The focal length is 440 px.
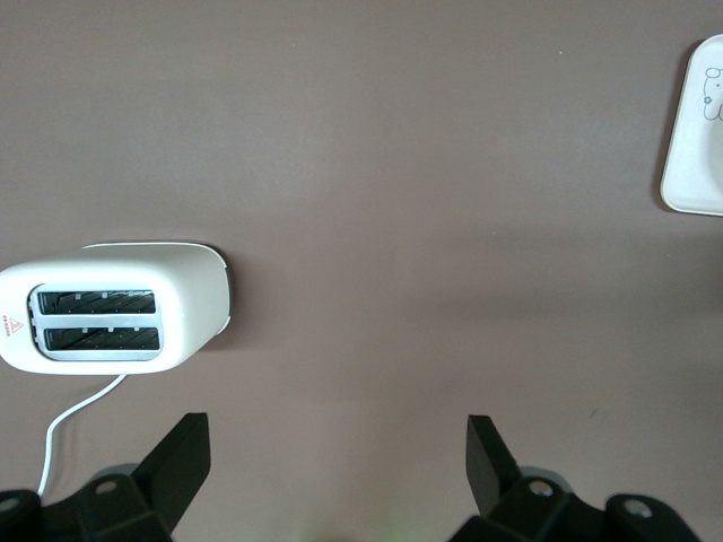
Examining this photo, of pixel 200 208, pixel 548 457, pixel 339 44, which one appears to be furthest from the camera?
pixel 548 457

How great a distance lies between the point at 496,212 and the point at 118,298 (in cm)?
49.6

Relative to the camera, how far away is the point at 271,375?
656 mm

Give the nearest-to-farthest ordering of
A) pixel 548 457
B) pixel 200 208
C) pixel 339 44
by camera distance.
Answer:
1. pixel 339 44
2. pixel 200 208
3. pixel 548 457

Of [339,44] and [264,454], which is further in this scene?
[264,454]

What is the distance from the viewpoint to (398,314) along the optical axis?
0.634m

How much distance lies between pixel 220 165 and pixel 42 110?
9.89 inches

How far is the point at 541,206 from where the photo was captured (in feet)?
1.971

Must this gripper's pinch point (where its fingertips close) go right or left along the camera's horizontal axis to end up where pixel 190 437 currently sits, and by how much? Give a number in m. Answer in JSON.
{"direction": "left", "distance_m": 0.043}

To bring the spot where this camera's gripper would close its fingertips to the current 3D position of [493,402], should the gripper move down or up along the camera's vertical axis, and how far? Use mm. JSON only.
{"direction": "down", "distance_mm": 129}

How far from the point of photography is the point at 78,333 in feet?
1.760

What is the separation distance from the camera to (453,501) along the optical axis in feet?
2.265

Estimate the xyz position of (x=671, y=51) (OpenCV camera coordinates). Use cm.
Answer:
(39.5, -29.0, 56.0)

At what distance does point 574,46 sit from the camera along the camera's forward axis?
0.561 m

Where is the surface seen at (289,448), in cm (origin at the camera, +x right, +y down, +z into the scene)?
(-11.7, 26.9, 67.8)

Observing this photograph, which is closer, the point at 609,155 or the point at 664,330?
the point at 609,155

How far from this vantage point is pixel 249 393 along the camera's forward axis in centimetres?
66.2

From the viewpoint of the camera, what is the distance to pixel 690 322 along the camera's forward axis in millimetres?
628

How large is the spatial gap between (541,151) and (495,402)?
36.7 centimetres

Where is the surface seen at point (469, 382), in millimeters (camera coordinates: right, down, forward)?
(155, 159, 652)

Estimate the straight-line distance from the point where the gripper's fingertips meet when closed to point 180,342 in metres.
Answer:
0.380

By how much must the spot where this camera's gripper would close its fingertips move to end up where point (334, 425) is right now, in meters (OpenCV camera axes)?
(-0.036, 0.166, 0.505)

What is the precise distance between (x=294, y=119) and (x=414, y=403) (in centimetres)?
44.3

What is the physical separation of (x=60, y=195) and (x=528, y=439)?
2.535 feet

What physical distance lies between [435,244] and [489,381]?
22.2 centimetres

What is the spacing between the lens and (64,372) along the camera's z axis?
0.494 m

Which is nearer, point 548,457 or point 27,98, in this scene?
point 27,98
